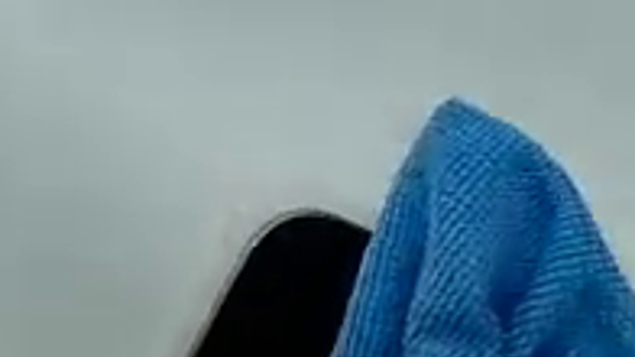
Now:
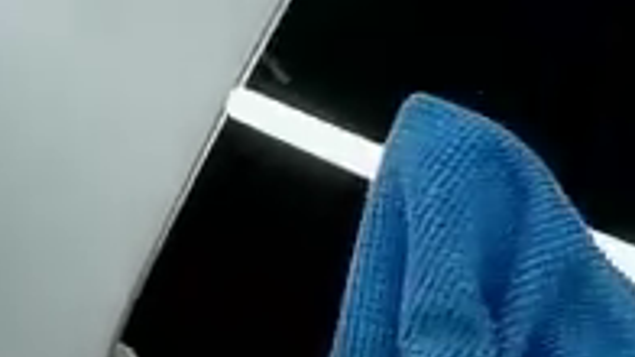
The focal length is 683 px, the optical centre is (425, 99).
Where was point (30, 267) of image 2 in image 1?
out of view
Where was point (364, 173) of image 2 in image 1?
out of view
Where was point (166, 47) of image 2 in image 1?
[82, 338]
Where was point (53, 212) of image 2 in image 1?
out of view
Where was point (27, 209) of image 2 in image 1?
out of view
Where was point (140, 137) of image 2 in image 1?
out of view
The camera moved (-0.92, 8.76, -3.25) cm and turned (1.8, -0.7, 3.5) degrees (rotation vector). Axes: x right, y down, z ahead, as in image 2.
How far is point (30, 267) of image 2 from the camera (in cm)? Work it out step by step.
Same point in image 1: out of view, so can't triangulate
Estimated depth ≈ 16.7 cm
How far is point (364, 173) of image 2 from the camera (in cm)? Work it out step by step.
Same point in image 1: out of view, so can't triangulate
Estimated depth ≈ 15.5 cm
